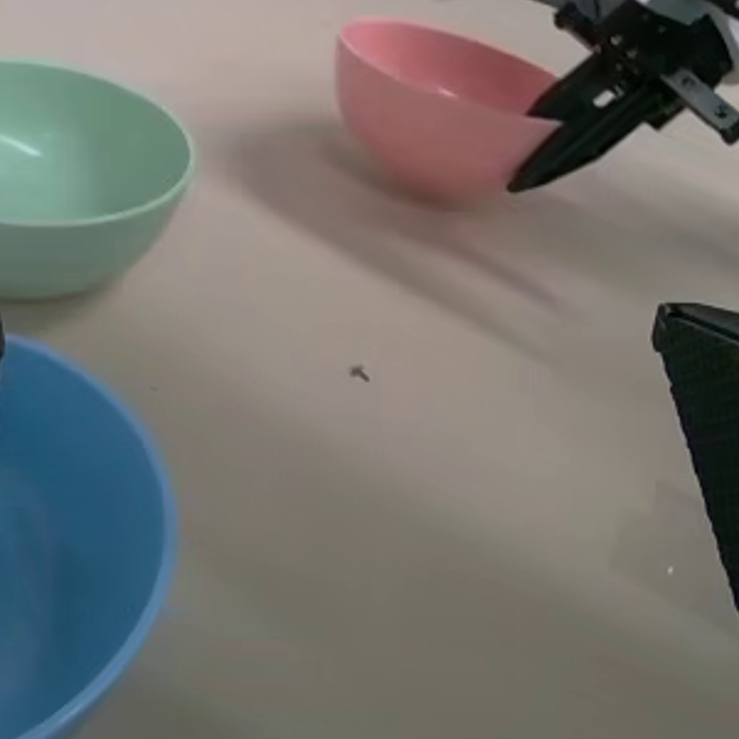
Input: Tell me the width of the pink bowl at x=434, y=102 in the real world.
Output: Approximately 0.099 metres.
